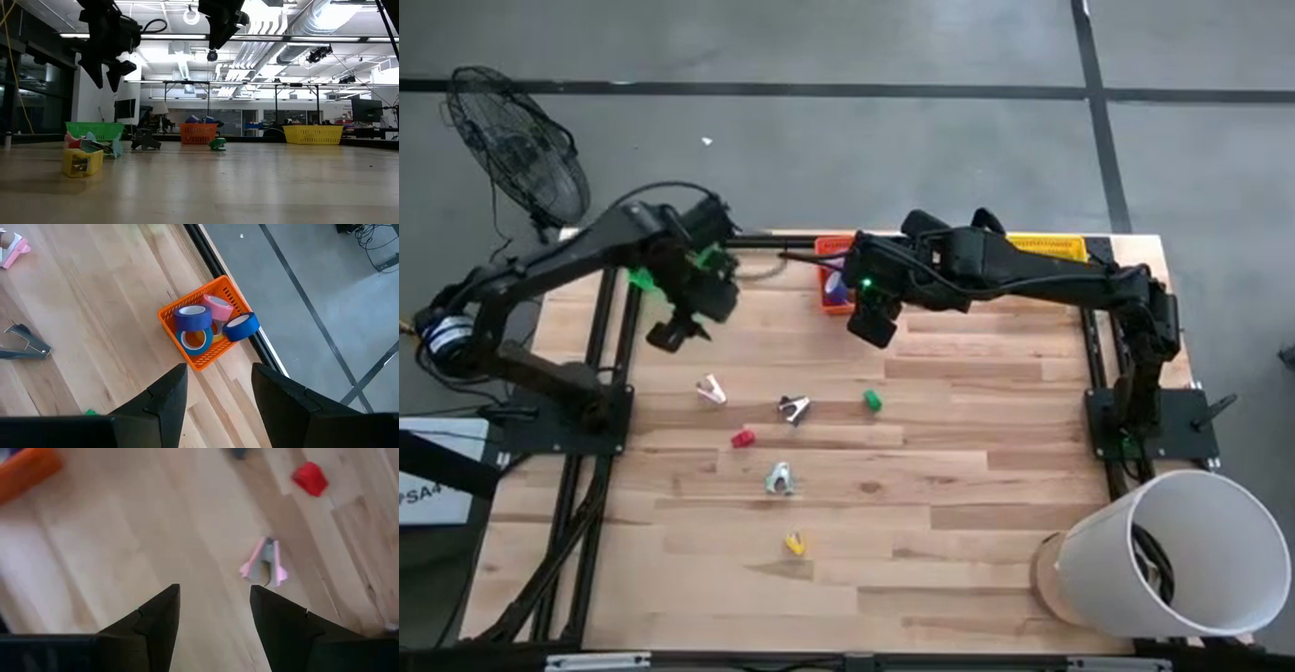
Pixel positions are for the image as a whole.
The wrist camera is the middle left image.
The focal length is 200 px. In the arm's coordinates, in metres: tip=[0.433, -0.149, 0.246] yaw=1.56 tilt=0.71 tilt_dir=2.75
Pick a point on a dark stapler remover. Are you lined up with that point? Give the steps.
Dark stapler remover: pixel (38, 345)
Where the gripper would land if it went straight down: (164, 388)
Gap right in the image ≈ -0.181 m
Gap up in the image ≈ 0.055 m
Image right, in the arm's axes = (cos(yaw), sin(yaw)) = (cos(1.56), sin(1.56)) = (0.011, 1.000)
Image up, in the arm's axes = (-sin(yaw), cos(yaw)) = (-1.000, 0.011)
Move = gap right × image right + gap up × image up = -0.181 × (0.011, 1.000) + 0.055 × (-1.000, 0.011) = (-0.057, -0.180) m
New position = tip + move = (0.433, -0.149) + (-0.057, -0.180) = (0.376, -0.329) m
Length of the move = √((-0.057)² + (-0.180)²) = 0.189 m
Lined up (within 0.02 m)? 0.189 ≥ 0.02, so no
